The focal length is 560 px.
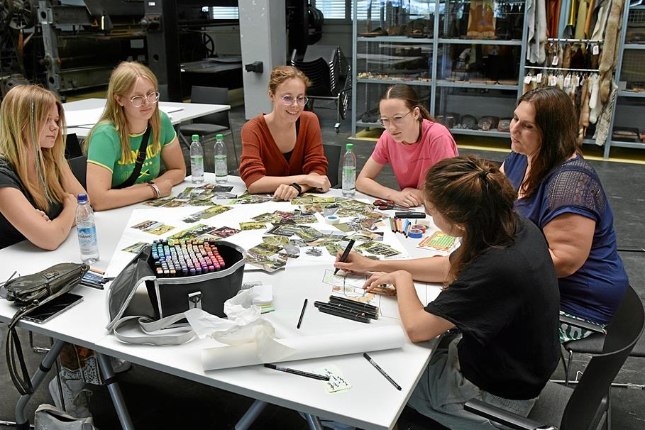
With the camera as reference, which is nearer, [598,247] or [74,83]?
[598,247]

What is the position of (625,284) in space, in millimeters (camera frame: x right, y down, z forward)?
(1092, 249, 2000)

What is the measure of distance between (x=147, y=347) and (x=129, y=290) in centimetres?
19

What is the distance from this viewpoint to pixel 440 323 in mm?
1523

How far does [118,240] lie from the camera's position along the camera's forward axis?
2308 millimetres

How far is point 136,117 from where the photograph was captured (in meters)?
2.77

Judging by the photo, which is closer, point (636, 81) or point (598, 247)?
point (598, 247)

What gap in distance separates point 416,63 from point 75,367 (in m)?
6.07

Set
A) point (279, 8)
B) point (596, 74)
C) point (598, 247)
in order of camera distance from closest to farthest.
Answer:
point (598, 247) → point (596, 74) → point (279, 8)

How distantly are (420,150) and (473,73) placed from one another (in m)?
4.53

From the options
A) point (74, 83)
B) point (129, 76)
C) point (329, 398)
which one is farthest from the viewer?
point (74, 83)

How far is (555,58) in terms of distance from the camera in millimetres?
6312

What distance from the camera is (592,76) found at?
6.11 metres

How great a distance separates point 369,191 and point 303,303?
1.21m

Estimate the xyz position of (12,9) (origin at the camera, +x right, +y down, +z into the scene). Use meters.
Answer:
(-4.63, -3.07, 8.43)

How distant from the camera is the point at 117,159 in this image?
109 inches

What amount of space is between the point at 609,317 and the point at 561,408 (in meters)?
0.52

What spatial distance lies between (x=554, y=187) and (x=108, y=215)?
1.93 meters

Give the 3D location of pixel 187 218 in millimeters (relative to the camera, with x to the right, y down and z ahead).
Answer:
(-615, 15, 2561)

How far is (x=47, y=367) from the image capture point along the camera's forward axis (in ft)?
6.79

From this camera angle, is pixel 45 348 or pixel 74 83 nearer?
pixel 45 348

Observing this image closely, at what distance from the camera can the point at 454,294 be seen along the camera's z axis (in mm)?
1476

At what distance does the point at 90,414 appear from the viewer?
225 centimetres
